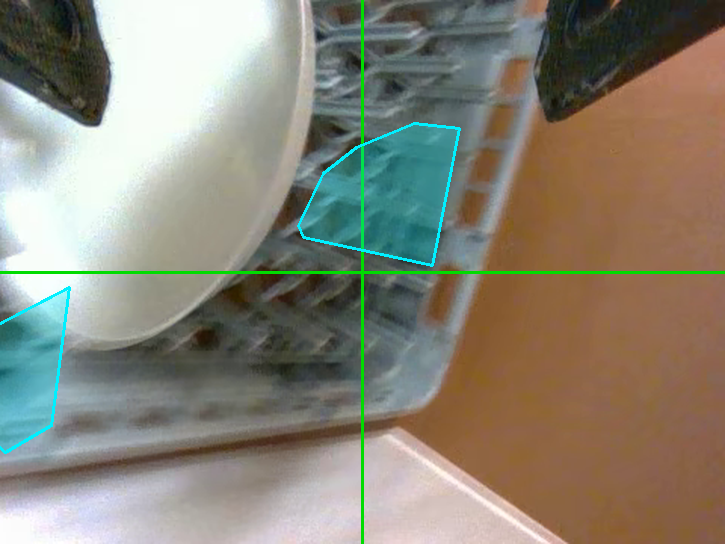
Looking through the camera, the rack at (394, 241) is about 17.6 inches away.
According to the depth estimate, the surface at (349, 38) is 14.3 inches from the camera.
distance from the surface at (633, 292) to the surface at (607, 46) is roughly 17.6 inches
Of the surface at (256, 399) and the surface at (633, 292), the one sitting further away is the surface at (633, 292).
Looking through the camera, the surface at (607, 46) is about 3.0 inches away.
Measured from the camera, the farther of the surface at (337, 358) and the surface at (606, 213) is the surface at (606, 213).
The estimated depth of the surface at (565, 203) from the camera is 20.2 inches.
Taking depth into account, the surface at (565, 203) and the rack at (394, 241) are 7.5 inches apart.
